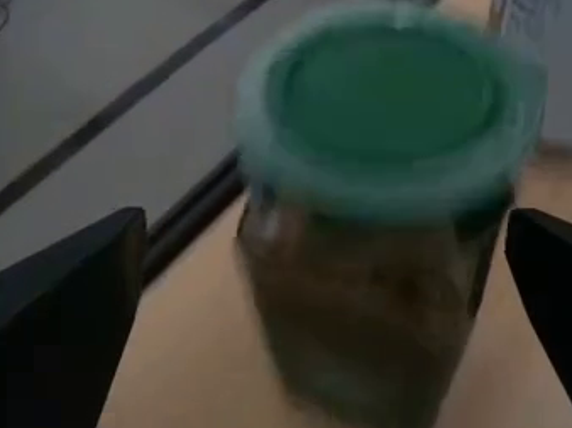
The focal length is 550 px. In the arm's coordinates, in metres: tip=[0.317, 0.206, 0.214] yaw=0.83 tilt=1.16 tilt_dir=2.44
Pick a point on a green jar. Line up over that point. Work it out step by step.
Green jar: pixel (388, 197)
Spot straight below the gripper: (332, 235)
Offset right in the image ≈ 0.008 m
Offset up in the image ≈ -0.019 m, ignoring height (the point only appears above the landing spot because of the viewpoint)
Image right, in the arm's axes = (cos(yaw), sin(yaw)) = (cos(0.83), sin(0.83)) = (0.675, 0.738)
Image up, in the arm's axes = (-sin(yaw), cos(yaw)) = (-0.738, 0.675)
Move = offset right × image right + offset up × image up = 0.008 × (0.675, 0.738) + (-0.019) × (-0.738, 0.675) = (0.019, -0.007) m
Goal = tip + move = (0.317, 0.206) + (0.019, -0.007) = (0.336, 0.199) m
Length of the move = √(0.019² + (-0.007)²) = 0.02025 m
Lined up before moving (within 0.02 m)? 0.02025 ≥ 0.02, so no
